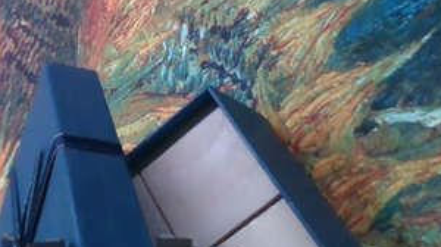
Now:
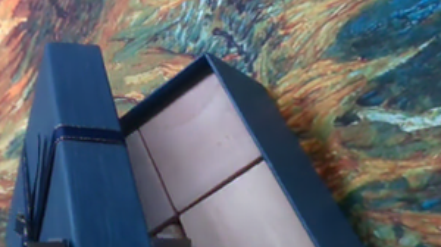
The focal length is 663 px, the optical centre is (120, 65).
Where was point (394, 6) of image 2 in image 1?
[386, 5]
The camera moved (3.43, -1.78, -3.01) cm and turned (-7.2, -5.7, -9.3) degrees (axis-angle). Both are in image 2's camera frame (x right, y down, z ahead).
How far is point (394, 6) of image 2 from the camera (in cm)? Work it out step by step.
In image 1: (386, 5)
Lens distortion: small
Without the rotation = (386, 5) rotated by (7.2, 5.7, 9.3) degrees = (485, -32)
Disparity in x = 485 - 394 = 91 px
Pixels from centre = 485 - 120 = 365 px
Depth = (focal length * move right - pixels from centre * move ahead) / disparity = (663 * 3.43 - 365 * (-3.01)) / 91 = (2274.09 - (-1098.65)) / 91 = 3372.74 / 91 = 37.1 cm
